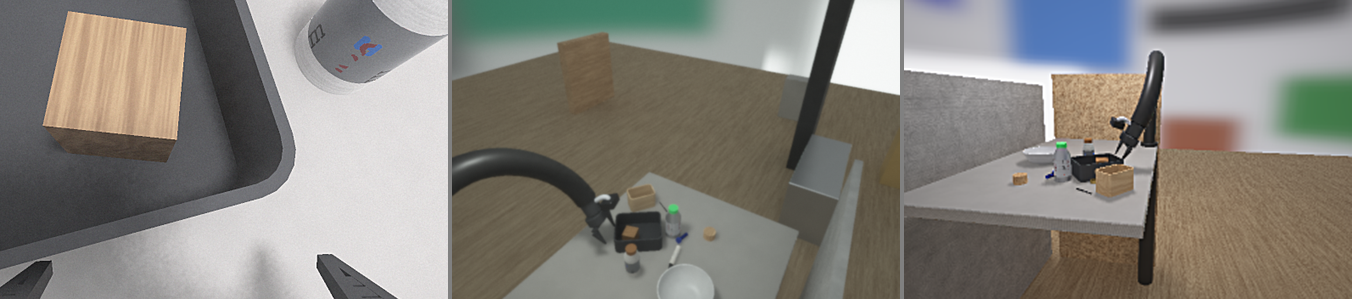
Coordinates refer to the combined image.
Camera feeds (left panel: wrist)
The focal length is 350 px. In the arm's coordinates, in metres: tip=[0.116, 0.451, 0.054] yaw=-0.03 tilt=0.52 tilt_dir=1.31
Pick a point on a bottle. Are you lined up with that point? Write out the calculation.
Bottle: pixel (388, 3)
Where the gripper would land: (172, 254)
Gap right in the picture ≈ 0.067 m
Gap up in the picture ≈ 0.079 m
Picture right, in the arm's axes = (cos(yaw), sin(yaw)) = (cos(-0.03), sin(-0.03)) = (1.000, -0.030)
Picture up, in the arm's axes = (-sin(yaw), cos(yaw)) = (0.030, 1.000)
Move = gap right × picture right + gap up × picture up = 0.067 × (1.000, -0.030) + 0.079 × (0.030, 1.000) = (0.069, 0.077) m
Target = tip + move = (0.116, 0.451) + (0.069, 0.077) = (0.185, 0.528) m
Length of the move = √(0.069² + 0.077²) = 0.103 m
Lined up (within 0.02 m)? 0.103 ≥ 0.02, so no
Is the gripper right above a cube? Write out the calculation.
Cube: pixel (116, 87)
Where the gripper would land: (172, 254)
Gap right in the picture ≈ -0.022 m
Gap up in the picture ≈ 0.051 m
Picture right, in the arm's axes = (cos(yaw), sin(yaw)) = (cos(-0.03), sin(-0.03)) = (1.000, -0.030)
Picture up, in the arm's axes = (-sin(yaw), cos(yaw)) = (0.030, 1.000)
Move = gap right × picture right + gap up × picture up = -0.022 × (1.000, -0.030) + 0.051 × (0.030, 1.000) = (-0.020, 0.052) m
Target = tip + move = (0.116, 0.451) + (-0.020, 0.052) = (0.096, 0.503) m
Length of the move = √((-0.020)² + 0.052²) = 0.056 m
Lined up (within 0.02 m)? 0.056 ≥ 0.02, so no
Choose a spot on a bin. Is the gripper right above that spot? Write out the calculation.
Bin: pixel (8, 65)
Where the gripper would land: (172, 254)
Gap right in the picture ≈ -0.070 m
Gap up in the picture ≈ 0.076 m
Picture right, in the arm's axes = (cos(yaw), sin(yaw)) = (cos(-0.03), sin(-0.03)) = (1.000, -0.030)
Picture up, in the arm's axes = (-sin(yaw), cos(yaw)) = (0.030, 1.000)
Move = gap right × picture right + gap up × picture up = -0.070 × (1.000, -0.030) + 0.076 × (0.030, 1.000) = (-0.068, 0.078) m
Target = tip + move = (0.116, 0.451) + (-0.068, 0.078) = (0.048, 0.529) m
Length of the move = √((-0.068)² + 0.078²) = 0.103 m
Lined up (within 0.02 m)? 0.103 ≥ 0.02, so no
